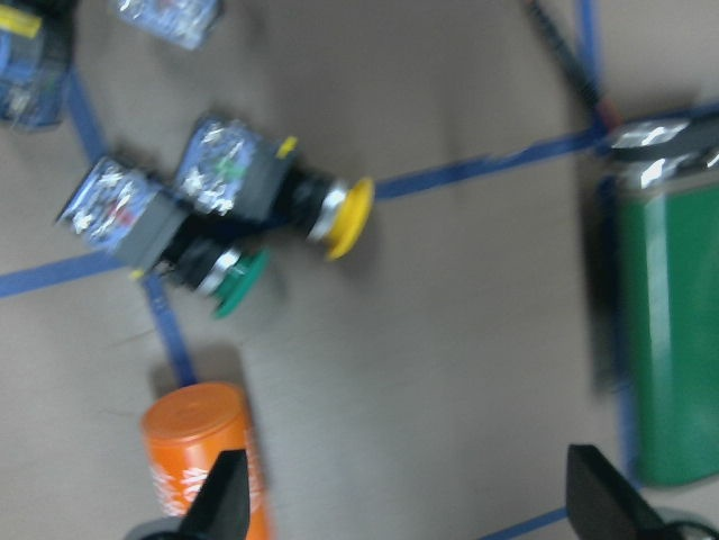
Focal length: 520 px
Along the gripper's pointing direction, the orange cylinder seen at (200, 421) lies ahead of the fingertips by 0.072 m.
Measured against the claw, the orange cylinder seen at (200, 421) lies left.
